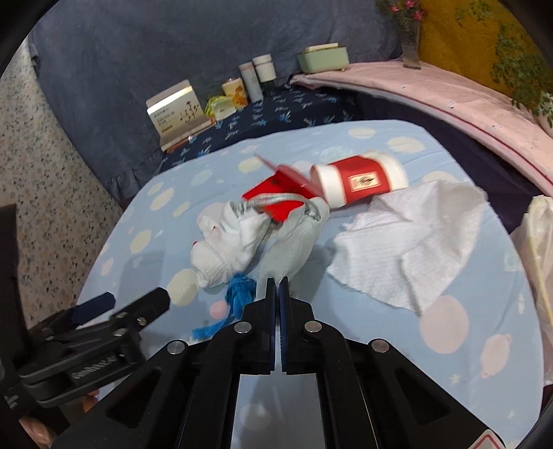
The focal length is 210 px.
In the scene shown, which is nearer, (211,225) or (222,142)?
(211,225)

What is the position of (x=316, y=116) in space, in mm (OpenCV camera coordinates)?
(127, -382, 625)

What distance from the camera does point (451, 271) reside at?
11.8 centimetres

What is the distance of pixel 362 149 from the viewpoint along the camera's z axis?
29.2 centimetres

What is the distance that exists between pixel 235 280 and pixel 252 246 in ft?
0.117

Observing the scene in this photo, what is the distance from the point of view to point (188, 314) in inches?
7.52

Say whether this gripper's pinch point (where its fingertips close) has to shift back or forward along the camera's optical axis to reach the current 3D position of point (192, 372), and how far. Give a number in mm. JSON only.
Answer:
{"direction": "back", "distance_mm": 68}

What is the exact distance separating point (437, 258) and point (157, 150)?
98.2 centimetres

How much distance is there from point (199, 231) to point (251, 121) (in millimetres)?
504

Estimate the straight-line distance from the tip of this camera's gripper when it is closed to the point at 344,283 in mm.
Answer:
62

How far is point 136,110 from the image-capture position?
0.628m

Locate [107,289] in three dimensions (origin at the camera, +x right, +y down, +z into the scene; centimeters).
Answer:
(-27.5, 9.2, 25.6)

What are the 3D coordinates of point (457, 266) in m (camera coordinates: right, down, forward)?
(0.132, 0.025, 0.115)

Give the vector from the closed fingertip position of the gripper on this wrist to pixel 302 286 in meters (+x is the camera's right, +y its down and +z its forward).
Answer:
(0.020, 0.010, 0.050)

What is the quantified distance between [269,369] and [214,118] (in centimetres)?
86.9

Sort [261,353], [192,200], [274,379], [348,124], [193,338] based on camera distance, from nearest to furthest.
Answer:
[261,353], [274,379], [193,338], [192,200], [348,124]

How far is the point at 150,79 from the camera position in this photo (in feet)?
1.920

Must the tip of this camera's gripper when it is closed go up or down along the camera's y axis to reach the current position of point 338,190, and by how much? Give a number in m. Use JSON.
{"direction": "up", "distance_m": 0.076}

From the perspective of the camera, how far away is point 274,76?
768 mm

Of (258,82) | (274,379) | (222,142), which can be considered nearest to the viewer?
(274,379)

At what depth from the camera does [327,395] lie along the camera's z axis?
1.82 inches

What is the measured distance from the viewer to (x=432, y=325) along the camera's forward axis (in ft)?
0.398

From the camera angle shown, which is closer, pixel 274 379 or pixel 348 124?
pixel 274 379

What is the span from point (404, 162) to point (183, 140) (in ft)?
2.325

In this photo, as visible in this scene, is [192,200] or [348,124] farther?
[348,124]

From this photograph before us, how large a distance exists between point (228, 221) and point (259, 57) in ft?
2.819

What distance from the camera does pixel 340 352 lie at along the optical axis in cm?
6.2
